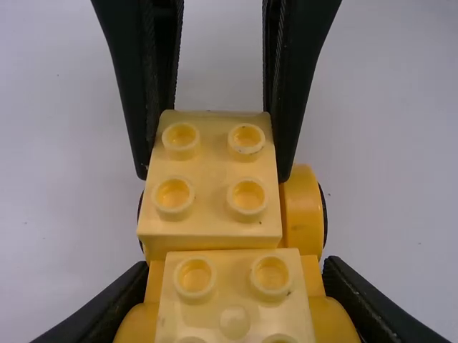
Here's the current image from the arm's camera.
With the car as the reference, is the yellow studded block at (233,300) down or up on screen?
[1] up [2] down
[2] down
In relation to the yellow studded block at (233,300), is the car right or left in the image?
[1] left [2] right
[2] right
